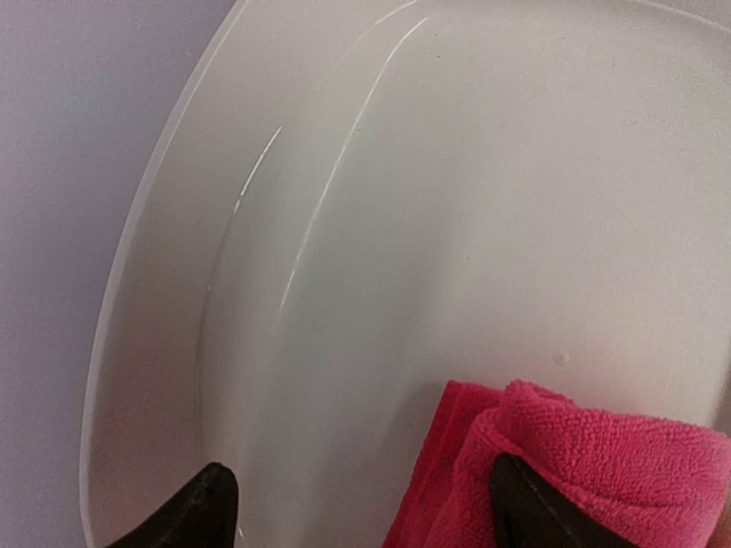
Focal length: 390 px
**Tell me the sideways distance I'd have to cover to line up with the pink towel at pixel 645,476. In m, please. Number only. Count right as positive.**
0.065

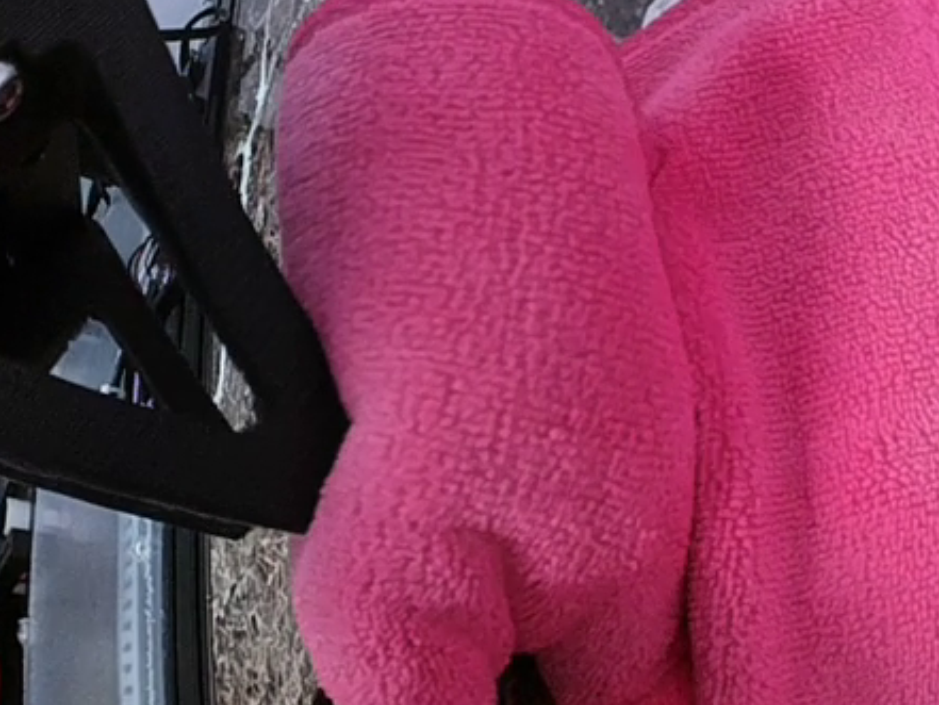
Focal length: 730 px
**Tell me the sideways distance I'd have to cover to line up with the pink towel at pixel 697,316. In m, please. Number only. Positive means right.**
0.039

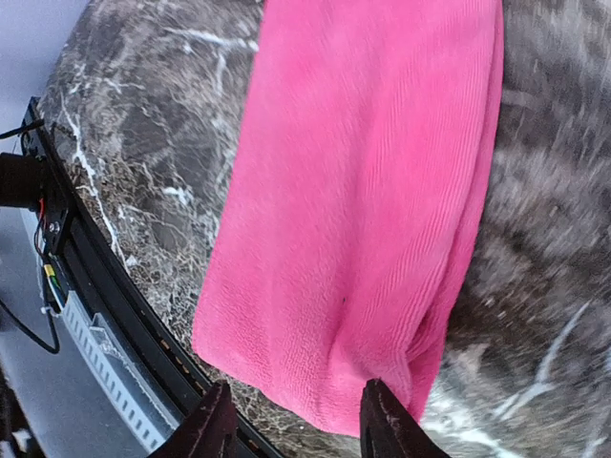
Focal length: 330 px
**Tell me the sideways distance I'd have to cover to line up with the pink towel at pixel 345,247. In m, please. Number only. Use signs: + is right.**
0.021

